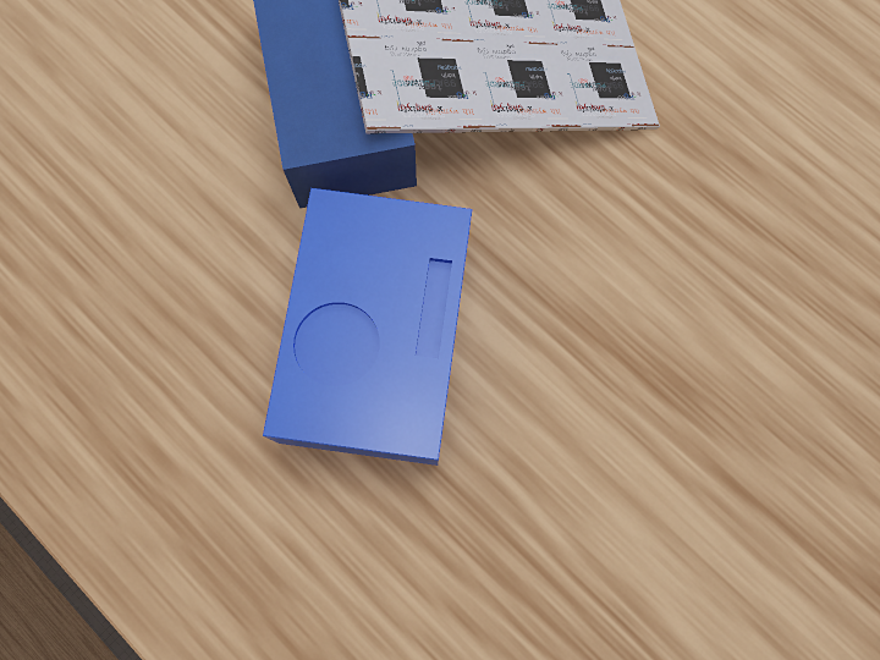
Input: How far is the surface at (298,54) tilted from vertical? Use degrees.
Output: about 90 deg
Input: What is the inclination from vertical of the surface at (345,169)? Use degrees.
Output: about 0 deg
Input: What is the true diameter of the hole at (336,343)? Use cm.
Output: about 4.2 centimeters
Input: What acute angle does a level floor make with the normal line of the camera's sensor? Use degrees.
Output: about 76 deg
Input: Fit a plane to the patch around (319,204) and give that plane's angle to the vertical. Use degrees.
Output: about 90 deg
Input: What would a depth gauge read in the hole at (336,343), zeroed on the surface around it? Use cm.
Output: about 0.3 centimeters
